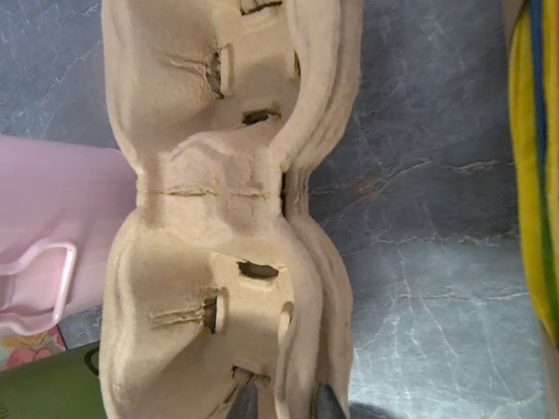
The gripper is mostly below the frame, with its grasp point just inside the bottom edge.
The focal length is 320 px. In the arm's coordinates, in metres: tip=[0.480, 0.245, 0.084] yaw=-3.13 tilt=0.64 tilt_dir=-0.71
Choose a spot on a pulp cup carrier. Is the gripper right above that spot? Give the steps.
Pulp cup carrier: pixel (199, 193)
Where the gripper would land: (351, 325)
Error right in the picture: about -0.036 m
Error up in the picture: about 0.058 m
Picture right, in the arm's axes = (cos(yaw), sin(yaw)) = (cos(-3.13), sin(-3.13)) = (-1.000, -0.012)
Picture up, in the arm's axes = (-sin(yaw), cos(yaw)) = (0.012, -1.000)
Move = error right * picture right + error up * picture up = -0.036 * (-1.000, -0.012) + 0.058 * (0.012, -1.000) = (0.037, -0.058) m
Goal = tip + move = (0.480, 0.245) + (0.037, -0.058) = (0.517, 0.187) m
Distance to move = sqrt(0.037^2 + (-0.058)^2) = 0.069 m
Lined up (within 0.02 m)? 0.069 >= 0.02, so no
